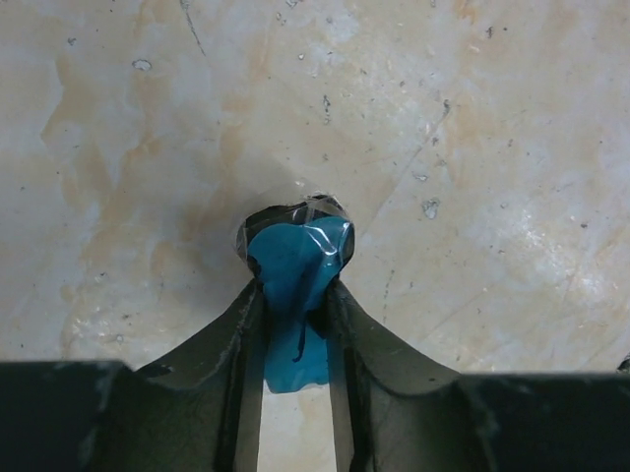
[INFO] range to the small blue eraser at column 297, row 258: 13 cm.
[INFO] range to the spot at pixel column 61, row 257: 15 cm.
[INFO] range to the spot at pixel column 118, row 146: 15 cm.
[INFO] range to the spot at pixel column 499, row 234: 20 cm.
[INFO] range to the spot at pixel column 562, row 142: 20 cm.
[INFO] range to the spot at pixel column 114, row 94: 14 cm.
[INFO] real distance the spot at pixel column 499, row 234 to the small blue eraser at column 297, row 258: 12 cm.
